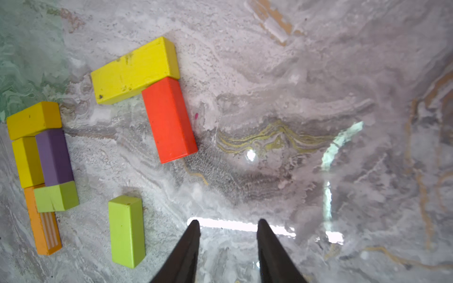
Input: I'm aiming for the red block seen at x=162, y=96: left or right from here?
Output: Left
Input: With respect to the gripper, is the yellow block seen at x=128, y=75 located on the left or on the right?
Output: Left
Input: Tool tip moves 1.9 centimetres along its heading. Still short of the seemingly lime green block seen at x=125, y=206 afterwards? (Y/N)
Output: Y
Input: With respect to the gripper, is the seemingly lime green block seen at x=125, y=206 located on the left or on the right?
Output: Left
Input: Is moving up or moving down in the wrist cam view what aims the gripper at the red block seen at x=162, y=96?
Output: Up
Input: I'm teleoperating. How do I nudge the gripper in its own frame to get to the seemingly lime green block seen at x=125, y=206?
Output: 9.7 centimetres left, 3.3 centimetres down, 4.4 centimetres forward
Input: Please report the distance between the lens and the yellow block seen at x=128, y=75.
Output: Approximately 13.6 centimetres
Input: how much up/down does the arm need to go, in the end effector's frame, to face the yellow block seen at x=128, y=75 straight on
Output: 7.2 centimetres up
